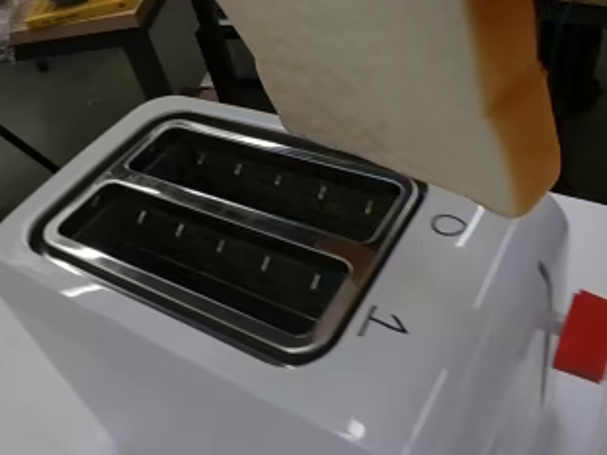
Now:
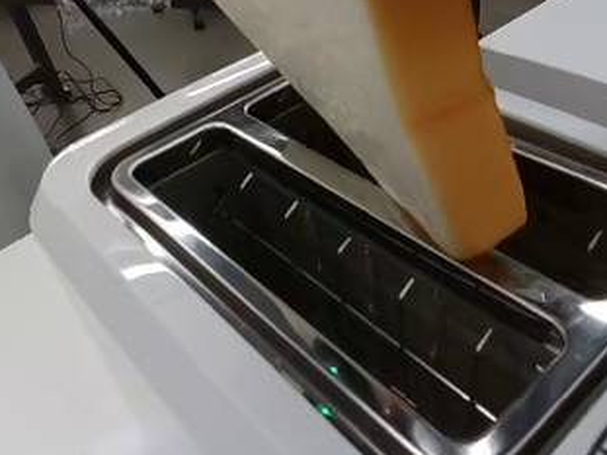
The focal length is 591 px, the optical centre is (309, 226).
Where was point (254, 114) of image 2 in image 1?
[134, 168]
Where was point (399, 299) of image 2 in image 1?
[263, 272]
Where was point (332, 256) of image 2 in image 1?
[216, 256]
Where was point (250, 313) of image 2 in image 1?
[168, 301]
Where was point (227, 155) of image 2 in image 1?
[121, 202]
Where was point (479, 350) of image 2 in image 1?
[313, 289]
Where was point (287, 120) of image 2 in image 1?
[161, 165]
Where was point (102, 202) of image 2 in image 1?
[41, 256]
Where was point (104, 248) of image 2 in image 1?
[55, 286]
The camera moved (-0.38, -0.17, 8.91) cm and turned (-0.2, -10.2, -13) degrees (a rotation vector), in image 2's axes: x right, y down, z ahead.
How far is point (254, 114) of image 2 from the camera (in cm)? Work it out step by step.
Match in image 1: (134, 168)
Lens distortion: small
Corrected for the turn = (134, 168) rotated by (0.2, 10.2, 13) degrees = (260, 143)
Shift in y = 143 - 114 = 29 px
Pixels from centre = 143 - 226 = -83 px
Depth = (focal length * move down - pixels from centre * move ahead) / shift = (591 * (-0.17) - (-83) * 8.91) / 29 = (-100.47 - (-739.53)) / 29 = 639.06 / 29 = 22.0 cm
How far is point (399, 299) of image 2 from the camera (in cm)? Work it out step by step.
Match in image 1: (263, 272)
Lens distortion: small
Corrected for the turn = (263, 272) rotated by (0.2, 10.2, 13) degrees = (359, 270)
Shift in x = 359 - 399 = -40 px
Pixels from centre = 359 - 309 = 50 px
Depth = (focal length * move right - pixels from centre * move ahead) / shift = (591 * (-0.38) - 50 * 8.91) / (-40) = (-224.58 - 445.5) / (-40) = -670.08 / (-40) = 16.8 cm
